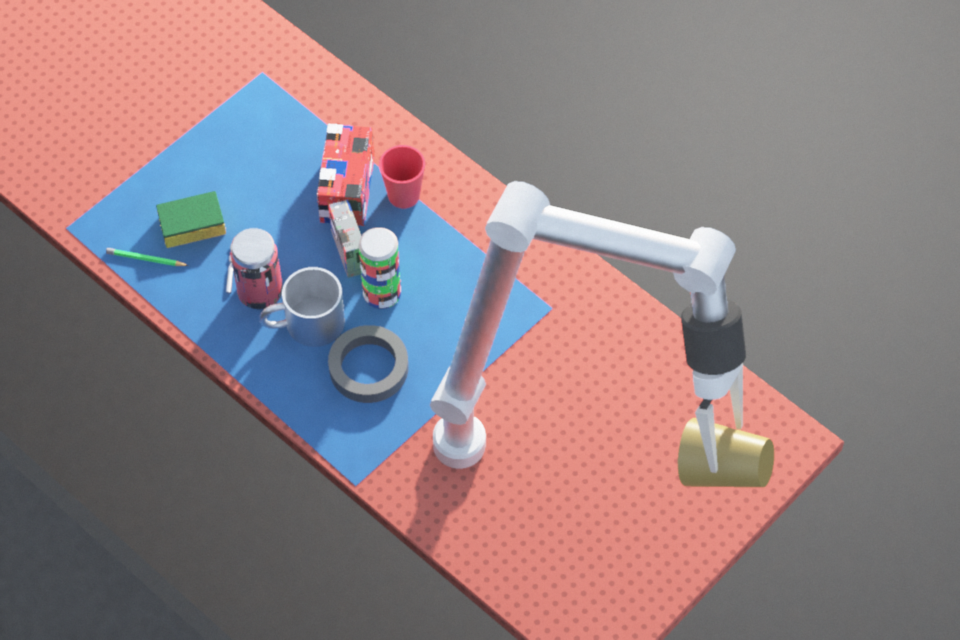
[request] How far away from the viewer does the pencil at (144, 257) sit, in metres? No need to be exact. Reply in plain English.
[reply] Somewhere near 3.3 m.
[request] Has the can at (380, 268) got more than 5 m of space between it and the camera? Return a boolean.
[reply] False
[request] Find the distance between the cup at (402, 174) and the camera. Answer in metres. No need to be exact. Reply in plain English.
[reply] I'd estimate 3.3 m.
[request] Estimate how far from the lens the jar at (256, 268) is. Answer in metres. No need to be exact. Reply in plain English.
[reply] Roughly 3.1 m.
